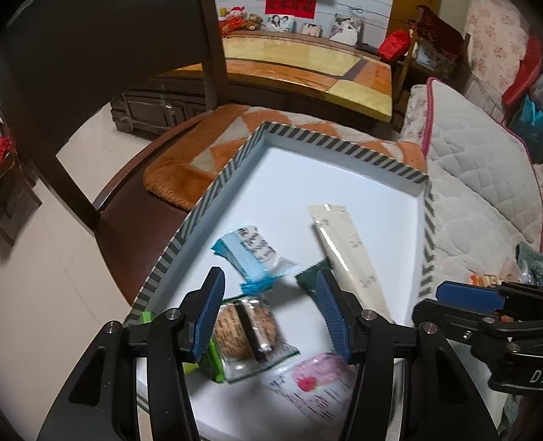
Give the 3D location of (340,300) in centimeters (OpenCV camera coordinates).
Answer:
(2.9, 3.4, 8.4)

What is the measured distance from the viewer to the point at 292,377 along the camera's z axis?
12.6 centimetres

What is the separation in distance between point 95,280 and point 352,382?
88.6 centimetres

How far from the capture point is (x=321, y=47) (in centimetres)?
85.6

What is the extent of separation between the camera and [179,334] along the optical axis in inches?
2.62

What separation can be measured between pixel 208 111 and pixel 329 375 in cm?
44.5

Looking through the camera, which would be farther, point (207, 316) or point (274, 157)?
point (274, 157)

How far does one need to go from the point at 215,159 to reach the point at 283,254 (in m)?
0.164

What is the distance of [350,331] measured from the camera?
6.8 centimetres

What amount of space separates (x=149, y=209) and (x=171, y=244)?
0.107 meters

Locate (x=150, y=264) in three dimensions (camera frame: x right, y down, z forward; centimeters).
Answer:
(-12.8, 4.7, 20.1)

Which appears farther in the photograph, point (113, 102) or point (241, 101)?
point (113, 102)

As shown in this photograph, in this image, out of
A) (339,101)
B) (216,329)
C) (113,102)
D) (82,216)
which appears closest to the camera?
(216,329)

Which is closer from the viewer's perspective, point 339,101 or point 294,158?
point 294,158

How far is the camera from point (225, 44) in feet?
2.732

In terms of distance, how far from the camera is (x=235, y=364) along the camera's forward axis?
137 mm

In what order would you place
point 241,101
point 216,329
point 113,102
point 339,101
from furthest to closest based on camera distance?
point 113,102 > point 241,101 > point 339,101 > point 216,329

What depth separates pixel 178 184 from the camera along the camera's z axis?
0.246m

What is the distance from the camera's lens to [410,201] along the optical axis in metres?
0.229

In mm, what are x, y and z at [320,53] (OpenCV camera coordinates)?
(221, -743, 740)

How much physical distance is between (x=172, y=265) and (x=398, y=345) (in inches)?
6.98

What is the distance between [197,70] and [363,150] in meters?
0.613

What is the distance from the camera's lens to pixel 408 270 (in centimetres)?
18.5
